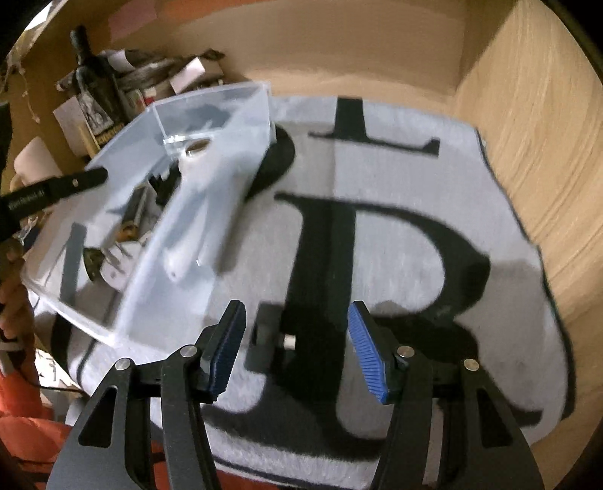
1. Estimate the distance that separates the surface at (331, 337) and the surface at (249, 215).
11.9 cm
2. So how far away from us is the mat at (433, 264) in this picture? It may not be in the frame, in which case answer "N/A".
15.2 cm
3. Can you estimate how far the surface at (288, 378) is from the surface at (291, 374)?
0.3 cm
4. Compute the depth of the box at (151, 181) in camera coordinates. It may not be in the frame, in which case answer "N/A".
19.6 cm
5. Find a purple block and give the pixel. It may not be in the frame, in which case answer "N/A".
N/A
